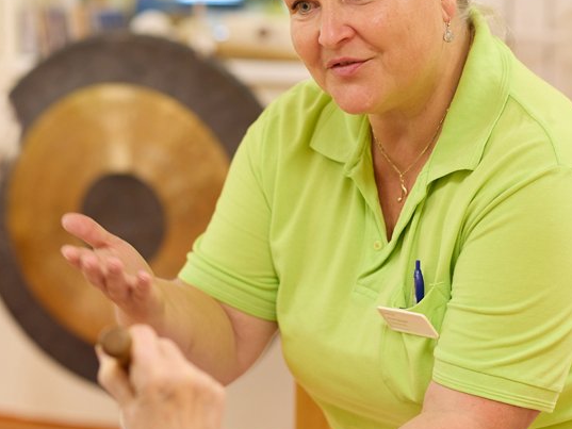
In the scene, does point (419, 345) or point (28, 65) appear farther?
point (28, 65)

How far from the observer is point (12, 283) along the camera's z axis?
3466 millimetres

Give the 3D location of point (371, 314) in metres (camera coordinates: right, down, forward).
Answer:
(0.09, 0.11, 1.50)

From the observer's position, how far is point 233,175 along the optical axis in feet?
5.55

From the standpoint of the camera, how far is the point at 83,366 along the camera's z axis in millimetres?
3391

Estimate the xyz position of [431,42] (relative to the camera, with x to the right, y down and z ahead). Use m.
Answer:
(0.16, -0.18, 1.49)

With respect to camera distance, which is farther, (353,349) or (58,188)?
(58,188)

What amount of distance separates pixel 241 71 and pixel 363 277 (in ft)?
6.50

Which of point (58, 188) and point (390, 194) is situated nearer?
point (390, 194)

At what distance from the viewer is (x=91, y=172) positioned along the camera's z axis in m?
3.39

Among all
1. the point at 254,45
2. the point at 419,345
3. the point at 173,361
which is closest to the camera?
the point at 173,361

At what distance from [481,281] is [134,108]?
2034mm

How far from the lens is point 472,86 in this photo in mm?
1487

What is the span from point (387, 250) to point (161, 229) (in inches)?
73.0

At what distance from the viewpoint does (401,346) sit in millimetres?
1468

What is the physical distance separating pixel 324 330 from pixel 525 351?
279 millimetres

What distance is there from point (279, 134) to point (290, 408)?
1912 millimetres

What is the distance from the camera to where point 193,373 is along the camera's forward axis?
39.9 inches

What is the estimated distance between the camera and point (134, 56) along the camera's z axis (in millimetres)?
3286

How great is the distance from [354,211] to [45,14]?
2173 millimetres

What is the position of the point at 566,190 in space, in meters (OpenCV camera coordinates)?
(0.28, -0.02, 1.38)

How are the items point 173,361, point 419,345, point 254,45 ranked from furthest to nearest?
point 254,45
point 419,345
point 173,361

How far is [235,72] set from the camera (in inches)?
134
